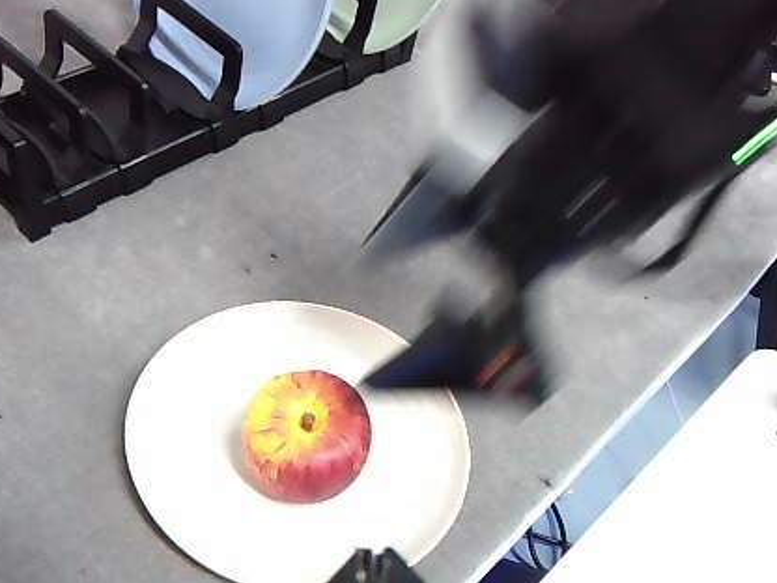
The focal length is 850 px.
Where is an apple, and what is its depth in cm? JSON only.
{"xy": [309, 430], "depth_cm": 45.7}
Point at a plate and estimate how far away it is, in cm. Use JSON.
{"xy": [279, 548], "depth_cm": 46.2}
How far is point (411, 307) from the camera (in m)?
0.593
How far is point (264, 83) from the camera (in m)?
0.621
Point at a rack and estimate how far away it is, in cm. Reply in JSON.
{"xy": [84, 137], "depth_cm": 56.3}
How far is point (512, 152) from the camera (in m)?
0.297
